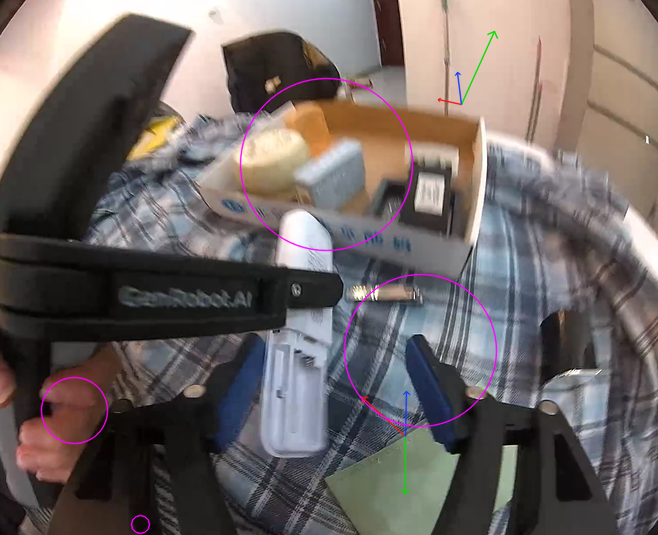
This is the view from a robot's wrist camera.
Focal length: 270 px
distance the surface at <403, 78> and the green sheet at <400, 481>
approx. 387 centimetres
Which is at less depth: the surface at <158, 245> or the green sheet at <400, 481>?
the green sheet at <400, 481>
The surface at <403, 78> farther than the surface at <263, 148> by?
approx. 260 centimetres
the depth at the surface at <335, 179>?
approx. 20 centimetres
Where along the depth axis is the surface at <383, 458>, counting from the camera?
approx. 11 centimetres
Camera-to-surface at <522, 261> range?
approx. 17 centimetres
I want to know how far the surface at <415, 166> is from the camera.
approx. 19 centimetres
